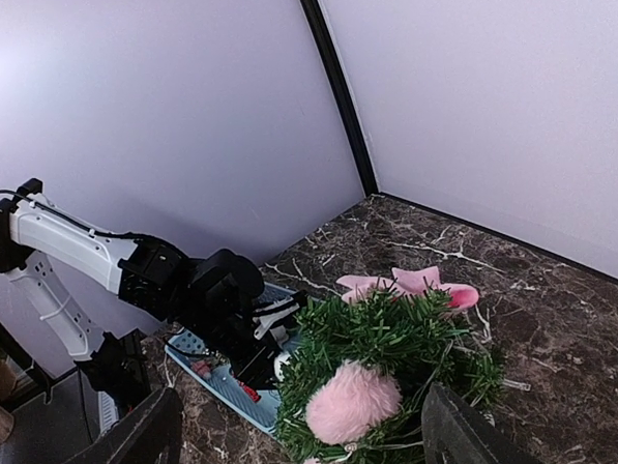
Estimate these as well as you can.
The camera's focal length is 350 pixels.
1. how far the spot at column 88, row 105 from the spot at column 135, row 388
(in cm) Round it. Leave out the unit.
56
2. Estimate the distance from the camera to the spot at column 241, row 34. (in cm) Round it. Leave out the unit.
70
3. distance camera the spot at column 538, row 250
(in cm) Round it. Leave out the unit.
57
